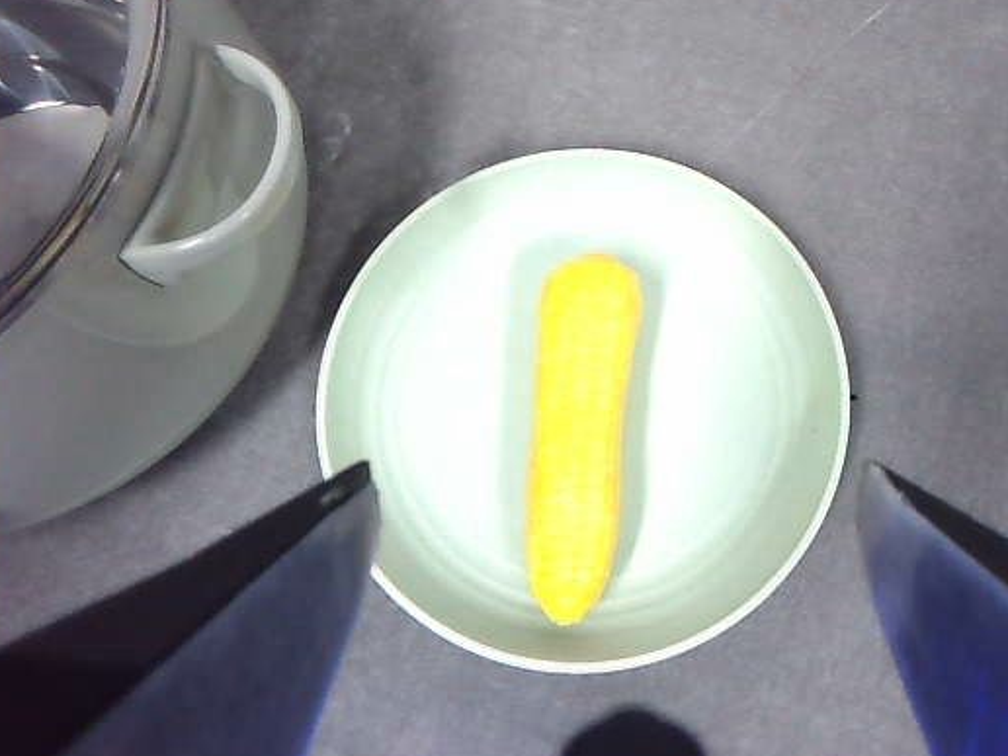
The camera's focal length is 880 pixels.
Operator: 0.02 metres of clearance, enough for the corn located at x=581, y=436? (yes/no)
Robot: no
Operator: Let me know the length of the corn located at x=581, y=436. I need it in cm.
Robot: 13.3 centimetres
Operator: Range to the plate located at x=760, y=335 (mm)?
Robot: 355 millimetres
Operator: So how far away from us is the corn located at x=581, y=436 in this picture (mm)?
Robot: 312 millimetres
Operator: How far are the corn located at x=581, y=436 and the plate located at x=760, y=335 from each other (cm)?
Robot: 9.0 centimetres
